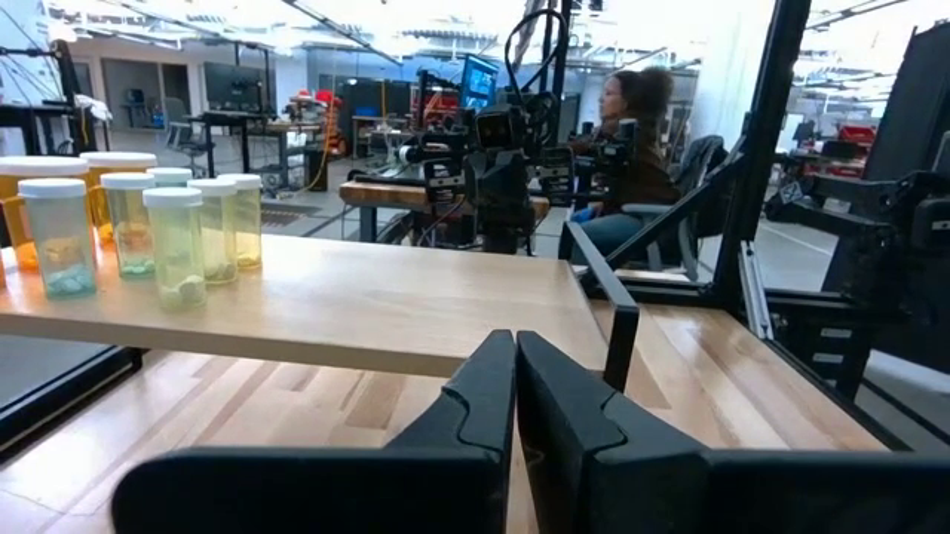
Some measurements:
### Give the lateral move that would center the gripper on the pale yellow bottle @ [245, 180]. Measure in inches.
6.4 in to the left.

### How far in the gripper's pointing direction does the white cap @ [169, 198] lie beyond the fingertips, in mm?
148 mm.

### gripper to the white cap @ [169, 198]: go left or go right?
Left.

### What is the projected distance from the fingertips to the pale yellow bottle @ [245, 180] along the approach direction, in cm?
21.8 cm.

